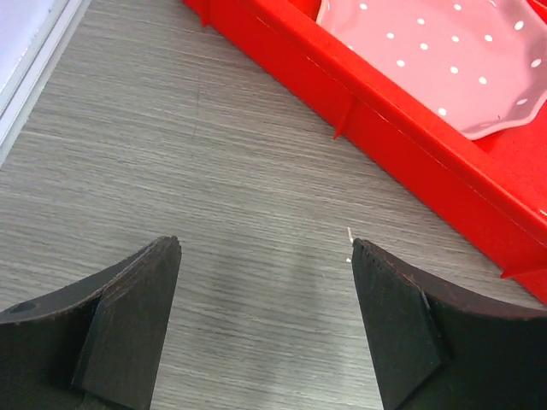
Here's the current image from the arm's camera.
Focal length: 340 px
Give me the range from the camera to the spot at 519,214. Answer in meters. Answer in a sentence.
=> The range from the camera to the spot at 519,214 is 0.164 meters.
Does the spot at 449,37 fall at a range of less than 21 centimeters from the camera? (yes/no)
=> No
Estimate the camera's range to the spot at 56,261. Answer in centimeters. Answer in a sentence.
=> The spot at 56,261 appears at a camera distance of 20.5 centimeters.
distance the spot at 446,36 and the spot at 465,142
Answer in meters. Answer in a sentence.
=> The vector from the spot at 446,36 to the spot at 465,142 has a length of 0.170 meters.
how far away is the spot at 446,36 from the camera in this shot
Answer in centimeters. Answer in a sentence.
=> The camera sees the spot at 446,36 at a depth of 28.6 centimeters.
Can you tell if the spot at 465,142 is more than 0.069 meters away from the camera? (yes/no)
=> Yes
